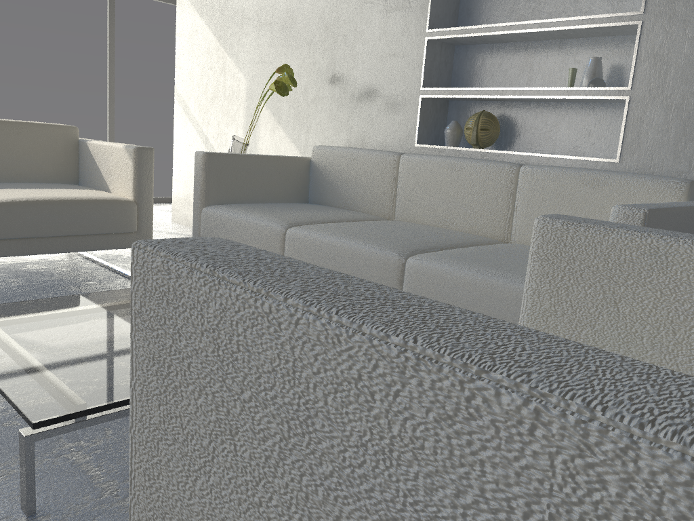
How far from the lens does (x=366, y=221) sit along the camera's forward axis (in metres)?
2.42

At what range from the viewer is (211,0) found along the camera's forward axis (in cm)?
384

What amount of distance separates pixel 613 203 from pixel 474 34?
3.31 ft

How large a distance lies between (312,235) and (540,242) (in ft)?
4.03

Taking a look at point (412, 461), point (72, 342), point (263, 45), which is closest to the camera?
point (412, 461)

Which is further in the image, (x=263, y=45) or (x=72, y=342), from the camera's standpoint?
(x=263, y=45)

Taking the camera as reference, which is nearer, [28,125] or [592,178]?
[592,178]

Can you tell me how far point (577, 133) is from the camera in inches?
97.2

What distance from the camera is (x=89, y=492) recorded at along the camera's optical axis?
44.6 inches

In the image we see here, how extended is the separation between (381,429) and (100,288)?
2.45m

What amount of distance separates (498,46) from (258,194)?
1.27 meters

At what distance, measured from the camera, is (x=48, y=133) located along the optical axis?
2848 mm

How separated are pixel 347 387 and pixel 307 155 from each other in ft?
10.1

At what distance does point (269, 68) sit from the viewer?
3.49 meters

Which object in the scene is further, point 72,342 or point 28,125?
point 28,125

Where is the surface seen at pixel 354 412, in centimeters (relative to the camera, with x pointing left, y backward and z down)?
(0, -32, 8)

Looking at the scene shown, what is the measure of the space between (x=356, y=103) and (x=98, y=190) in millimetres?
1306

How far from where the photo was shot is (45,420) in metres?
1.00

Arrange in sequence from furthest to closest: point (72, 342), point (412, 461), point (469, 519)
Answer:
point (72, 342) > point (412, 461) > point (469, 519)

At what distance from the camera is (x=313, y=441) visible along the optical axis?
13.4 inches

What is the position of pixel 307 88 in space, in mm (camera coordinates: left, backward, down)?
(216, -3278, -937)

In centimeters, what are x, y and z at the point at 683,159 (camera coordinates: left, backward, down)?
(-113, -201, -34)

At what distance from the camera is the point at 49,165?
9.45ft
